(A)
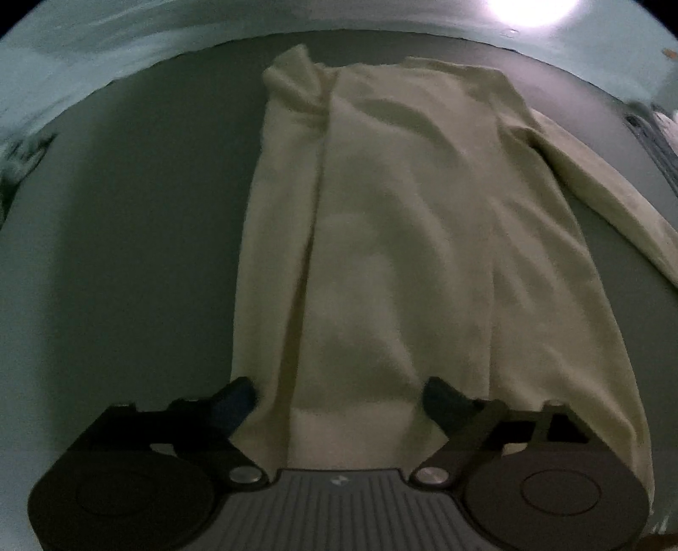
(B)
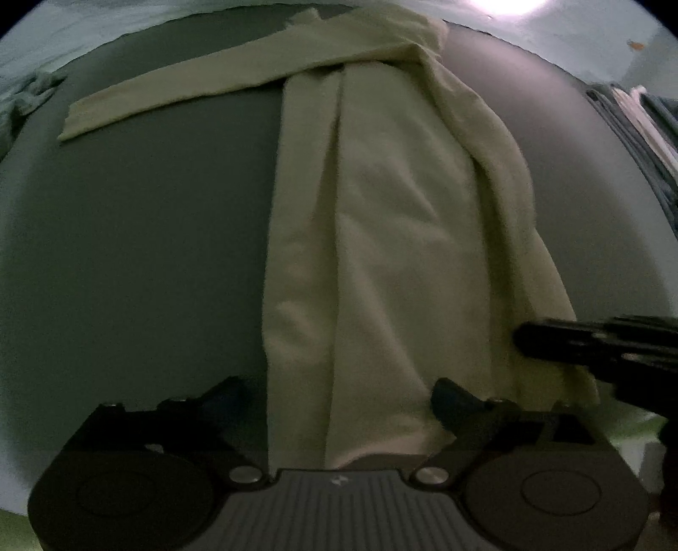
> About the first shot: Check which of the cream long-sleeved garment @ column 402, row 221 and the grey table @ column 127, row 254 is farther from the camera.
grey table
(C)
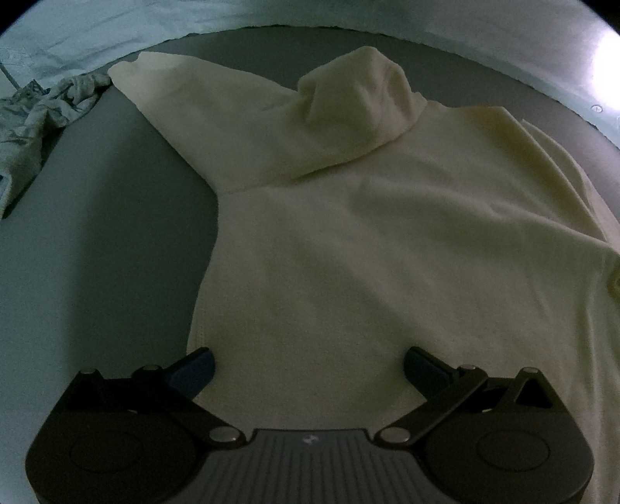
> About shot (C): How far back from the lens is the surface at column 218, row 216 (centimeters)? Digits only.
18.1
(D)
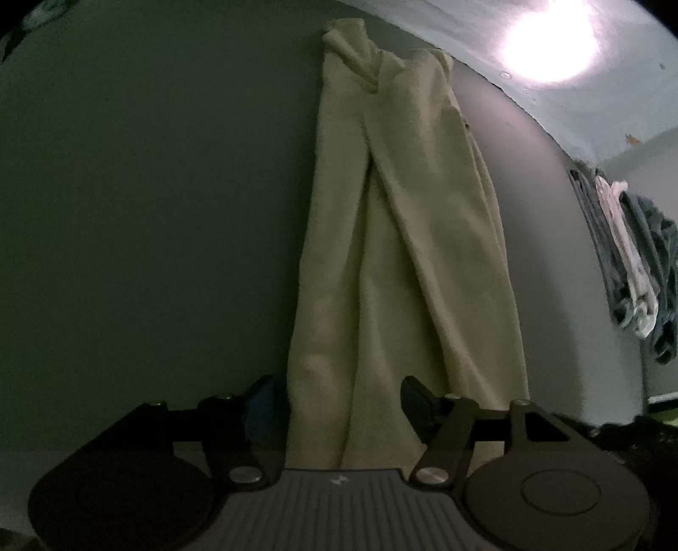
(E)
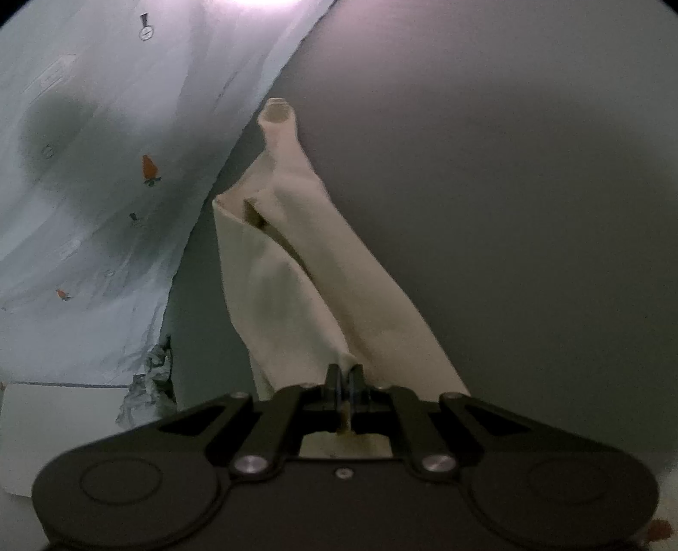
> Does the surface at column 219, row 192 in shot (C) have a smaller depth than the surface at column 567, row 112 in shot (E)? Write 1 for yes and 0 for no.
0
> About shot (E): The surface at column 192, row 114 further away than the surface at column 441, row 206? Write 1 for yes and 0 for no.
1
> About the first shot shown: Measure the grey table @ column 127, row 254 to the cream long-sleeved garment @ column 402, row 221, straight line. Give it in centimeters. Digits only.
18.5
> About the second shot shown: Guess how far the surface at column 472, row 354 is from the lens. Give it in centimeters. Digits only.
16.6
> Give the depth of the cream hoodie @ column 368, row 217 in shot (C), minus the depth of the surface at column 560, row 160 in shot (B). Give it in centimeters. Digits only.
-8.0
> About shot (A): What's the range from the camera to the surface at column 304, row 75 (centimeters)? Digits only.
23.9
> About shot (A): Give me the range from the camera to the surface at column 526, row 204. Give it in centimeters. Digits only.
18.9
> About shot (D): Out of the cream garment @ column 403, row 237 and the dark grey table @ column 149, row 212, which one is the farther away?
cream garment
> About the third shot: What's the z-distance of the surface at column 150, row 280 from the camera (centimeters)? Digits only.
17.1
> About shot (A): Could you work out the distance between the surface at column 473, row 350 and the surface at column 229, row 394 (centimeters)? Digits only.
10.9
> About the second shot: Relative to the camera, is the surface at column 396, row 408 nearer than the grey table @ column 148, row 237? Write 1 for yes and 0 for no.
1
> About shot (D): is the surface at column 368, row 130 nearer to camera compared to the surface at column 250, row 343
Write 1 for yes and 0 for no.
0
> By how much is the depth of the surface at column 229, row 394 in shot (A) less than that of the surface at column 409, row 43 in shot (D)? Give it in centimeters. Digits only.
27.0
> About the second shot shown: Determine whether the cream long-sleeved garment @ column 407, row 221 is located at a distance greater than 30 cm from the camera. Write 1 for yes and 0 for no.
0
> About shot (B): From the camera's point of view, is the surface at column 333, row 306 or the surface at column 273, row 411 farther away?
surface at column 333, row 306
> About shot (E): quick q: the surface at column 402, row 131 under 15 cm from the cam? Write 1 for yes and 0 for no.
0
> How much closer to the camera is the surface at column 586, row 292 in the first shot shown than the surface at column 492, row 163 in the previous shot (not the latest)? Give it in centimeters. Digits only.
17.4
